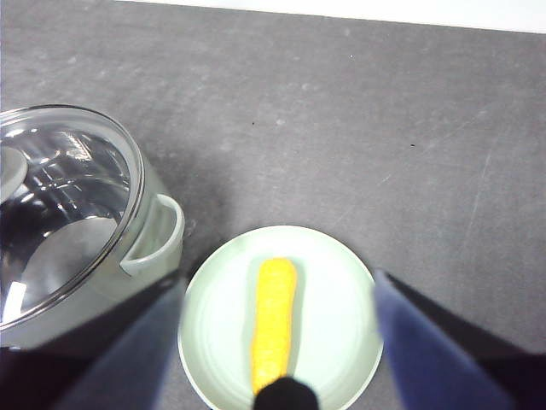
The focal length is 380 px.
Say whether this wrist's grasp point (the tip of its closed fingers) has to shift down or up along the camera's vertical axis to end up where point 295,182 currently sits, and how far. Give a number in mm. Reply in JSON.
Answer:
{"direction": "up", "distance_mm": 54}

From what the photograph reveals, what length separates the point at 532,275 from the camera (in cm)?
40.2

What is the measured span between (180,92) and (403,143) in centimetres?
35.4

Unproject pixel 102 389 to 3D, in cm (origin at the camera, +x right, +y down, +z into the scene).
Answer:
(-3.6, 3.8, 7.9)

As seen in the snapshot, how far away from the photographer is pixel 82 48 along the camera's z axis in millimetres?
712

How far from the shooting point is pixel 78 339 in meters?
0.082

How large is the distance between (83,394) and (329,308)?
0.344m

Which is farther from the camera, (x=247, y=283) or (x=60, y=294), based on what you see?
(x=247, y=283)

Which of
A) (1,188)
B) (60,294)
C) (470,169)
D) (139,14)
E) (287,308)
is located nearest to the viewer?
(60,294)

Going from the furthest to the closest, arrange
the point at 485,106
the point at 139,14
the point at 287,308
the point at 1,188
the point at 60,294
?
the point at 139,14, the point at 485,106, the point at 1,188, the point at 287,308, the point at 60,294

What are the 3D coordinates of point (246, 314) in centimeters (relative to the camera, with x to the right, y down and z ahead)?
(-3.5, 11.5, 40.0)

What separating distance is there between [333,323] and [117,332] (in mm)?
329

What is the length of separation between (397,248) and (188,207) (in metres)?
0.258

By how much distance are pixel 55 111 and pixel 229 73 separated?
0.310 meters

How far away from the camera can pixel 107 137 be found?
1.294ft

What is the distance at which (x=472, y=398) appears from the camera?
7.8 cm

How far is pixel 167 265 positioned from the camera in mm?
369

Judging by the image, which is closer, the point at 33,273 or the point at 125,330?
the point at 125,330

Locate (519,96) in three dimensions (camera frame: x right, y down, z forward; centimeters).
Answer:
(34.2, -15.2, 54.9)

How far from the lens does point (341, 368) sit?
36.5cm

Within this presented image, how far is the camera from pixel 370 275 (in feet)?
1.371

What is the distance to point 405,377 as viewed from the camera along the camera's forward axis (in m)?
0.106

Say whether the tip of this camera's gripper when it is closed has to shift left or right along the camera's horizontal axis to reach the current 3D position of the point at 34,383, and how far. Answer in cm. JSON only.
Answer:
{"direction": "left", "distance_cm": 3.8}

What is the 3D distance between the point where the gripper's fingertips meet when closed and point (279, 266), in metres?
0.258

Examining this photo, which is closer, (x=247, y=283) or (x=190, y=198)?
(x=247, y=283)

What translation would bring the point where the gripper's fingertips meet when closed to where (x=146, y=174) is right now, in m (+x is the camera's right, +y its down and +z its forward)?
(-0.121, -0.052, 0.215)

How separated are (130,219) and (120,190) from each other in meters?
0.134
